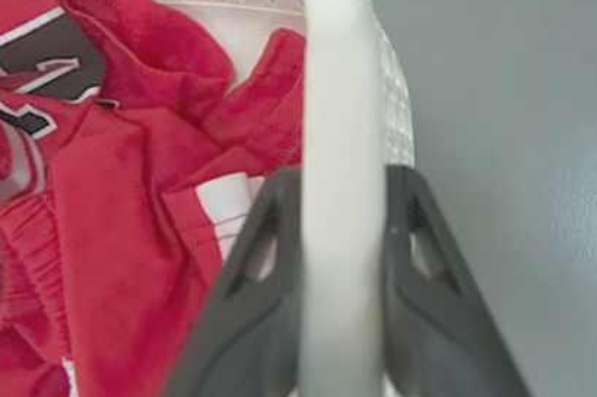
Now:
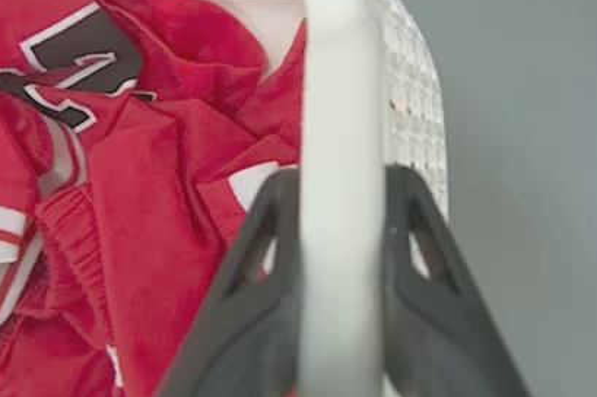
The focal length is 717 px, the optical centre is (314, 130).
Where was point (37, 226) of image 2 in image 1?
moved
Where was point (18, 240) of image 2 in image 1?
moved
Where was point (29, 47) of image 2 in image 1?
moved
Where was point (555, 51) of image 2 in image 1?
hidden
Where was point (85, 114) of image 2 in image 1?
moved
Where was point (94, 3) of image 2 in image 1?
moved
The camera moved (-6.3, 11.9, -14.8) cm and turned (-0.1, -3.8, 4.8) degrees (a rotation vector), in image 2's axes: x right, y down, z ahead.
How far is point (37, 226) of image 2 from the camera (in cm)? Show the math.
Same point in image 1: it moved, so can't triangulate
Depth by eye ~ 22.4 cm
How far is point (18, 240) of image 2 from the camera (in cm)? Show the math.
Same point in image 1: it moved, so can't triangulate
Depth by eye ~ 22.1 cm
